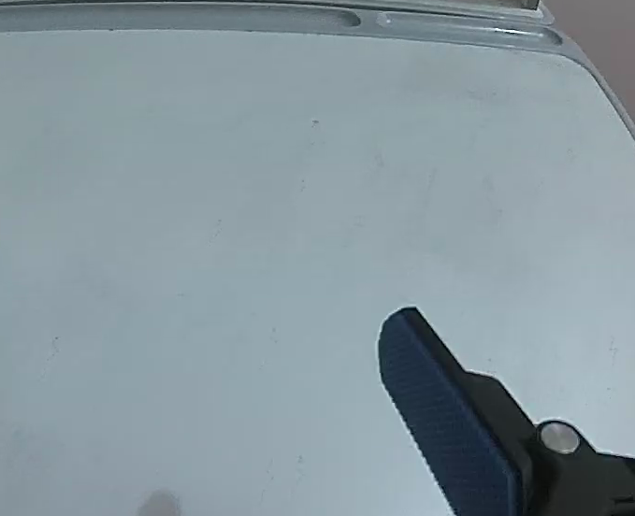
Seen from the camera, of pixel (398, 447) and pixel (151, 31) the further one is pixel (151, 31).
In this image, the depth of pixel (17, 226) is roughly 23.3 cm.
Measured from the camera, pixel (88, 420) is 18.7 cm away.
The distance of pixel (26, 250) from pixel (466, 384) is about 20.0 cm.
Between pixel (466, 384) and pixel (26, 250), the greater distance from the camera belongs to pixel (26, 250).
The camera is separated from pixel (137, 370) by 20.3 cm.
